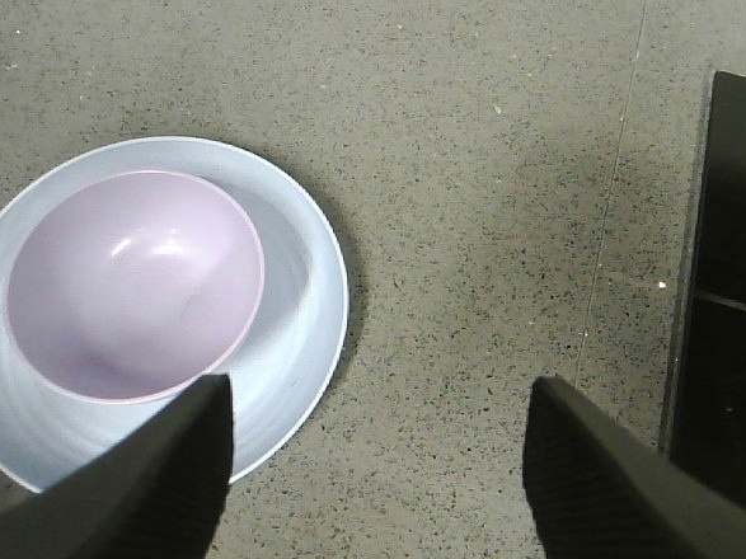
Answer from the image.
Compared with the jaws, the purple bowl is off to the left.
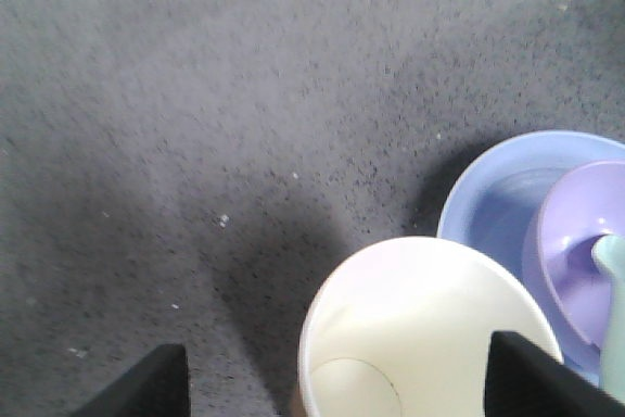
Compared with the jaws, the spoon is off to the right.
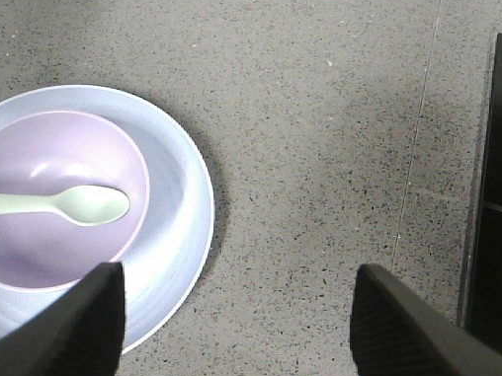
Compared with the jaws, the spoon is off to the left.
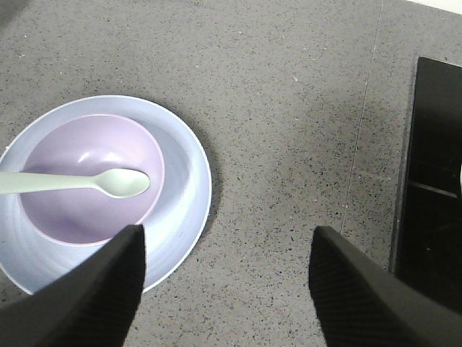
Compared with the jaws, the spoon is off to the left.
